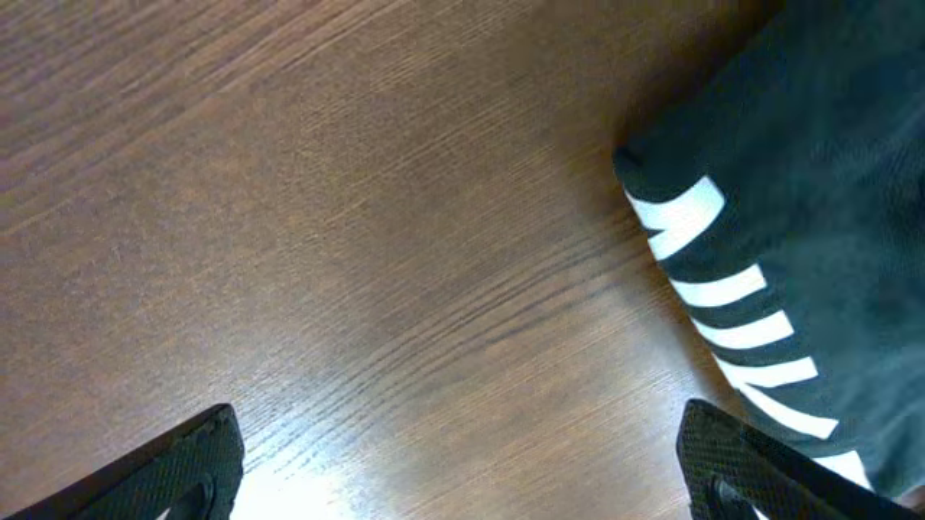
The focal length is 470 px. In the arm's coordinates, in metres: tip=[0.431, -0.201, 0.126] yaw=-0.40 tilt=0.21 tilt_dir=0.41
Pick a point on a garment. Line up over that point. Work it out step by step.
Garment: pixel (772, 175)
Spot straight below the gripper: (422, 247)
Gap right in the image ~ 0.151 m
Gap up in the image ~ 0.037 m
Image right, in the arm's axes = (cos(yaw), sin(yaw)) = (cos(-0.40), sin(-0.40)) = (0.921, -0.389)
Image up, in the arm's axes = (-sin(yaw), cos(yaw)) = (0.389, 0.921)
Move = gap right * image right + gap up * image up = 0.151 * (0.921, -0.389) + 0.037 * (0.389, 0.921) = (0.153, -0.025) m
New position = tip + move = (0.431, -0.201) + (0.153, -0.025) = (0.584, -0.226) m
Length of the move = sqrt(0.153**2 + (-0.025)**2) = 0.155 m
Lined up to begin with (within 0.02 m)? 0.155 >= 0.02, so no
